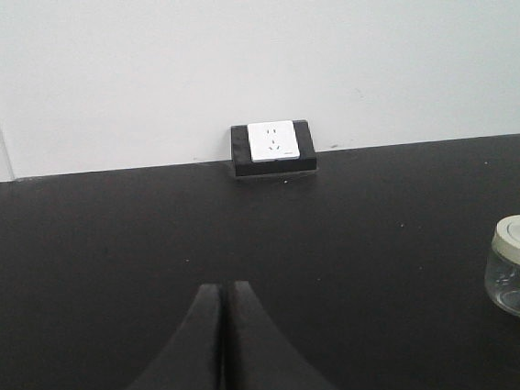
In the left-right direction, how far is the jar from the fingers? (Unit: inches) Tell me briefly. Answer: Approximately 10.6 in right.
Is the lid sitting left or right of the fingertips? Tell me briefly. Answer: right
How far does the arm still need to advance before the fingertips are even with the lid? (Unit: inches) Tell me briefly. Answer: Around 10.5 in forward.
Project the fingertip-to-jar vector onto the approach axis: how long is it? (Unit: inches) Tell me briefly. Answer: Estimated 10.4 in.
